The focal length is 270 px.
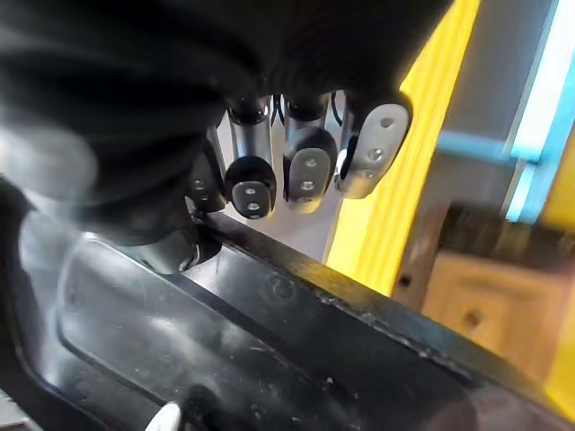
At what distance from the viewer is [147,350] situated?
0.166 m

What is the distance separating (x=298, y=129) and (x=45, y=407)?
272mm

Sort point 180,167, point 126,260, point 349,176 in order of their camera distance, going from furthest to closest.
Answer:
point 126,260 > point 349,176 > point 180,167

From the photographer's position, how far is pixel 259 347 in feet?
0.436

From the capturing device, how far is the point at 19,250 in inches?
7.40

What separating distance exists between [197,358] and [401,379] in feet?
0.342

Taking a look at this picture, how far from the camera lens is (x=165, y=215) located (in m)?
0.077

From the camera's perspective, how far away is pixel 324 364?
124 millimetres

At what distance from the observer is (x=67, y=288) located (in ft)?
0.590

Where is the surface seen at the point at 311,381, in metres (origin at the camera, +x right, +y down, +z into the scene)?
(0.015, 0.075, 0.129)

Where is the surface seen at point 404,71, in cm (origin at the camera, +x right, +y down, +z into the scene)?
(3.1, -3.8, 6.8)

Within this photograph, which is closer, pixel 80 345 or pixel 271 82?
pixel 271 82

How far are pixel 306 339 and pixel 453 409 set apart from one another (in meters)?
0.064

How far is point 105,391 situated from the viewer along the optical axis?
187mm

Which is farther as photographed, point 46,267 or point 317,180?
point 46,267

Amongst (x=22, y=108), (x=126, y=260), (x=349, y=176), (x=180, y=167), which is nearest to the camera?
(x=22, y=108)

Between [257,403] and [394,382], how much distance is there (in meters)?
0.073

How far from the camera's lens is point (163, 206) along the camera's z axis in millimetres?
73

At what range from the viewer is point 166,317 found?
153 millimetres

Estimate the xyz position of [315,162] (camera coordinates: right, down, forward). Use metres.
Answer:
(0.015, -0.025, 0.110)

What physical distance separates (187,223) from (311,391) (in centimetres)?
10.1

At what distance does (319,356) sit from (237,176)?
0.089 m

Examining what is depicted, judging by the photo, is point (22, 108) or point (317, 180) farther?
point (317, 180)
